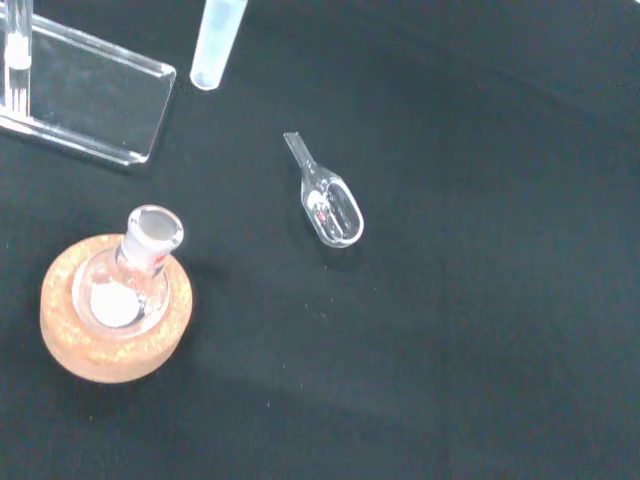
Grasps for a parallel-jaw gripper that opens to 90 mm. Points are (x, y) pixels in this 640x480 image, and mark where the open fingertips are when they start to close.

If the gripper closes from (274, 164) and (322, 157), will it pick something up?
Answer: Yes

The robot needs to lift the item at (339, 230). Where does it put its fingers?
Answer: [[274, 165], [322, 156]]

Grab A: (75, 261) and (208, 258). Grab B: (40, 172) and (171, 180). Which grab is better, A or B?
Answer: A

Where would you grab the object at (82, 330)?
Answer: [[92, 222], [196, 290]]

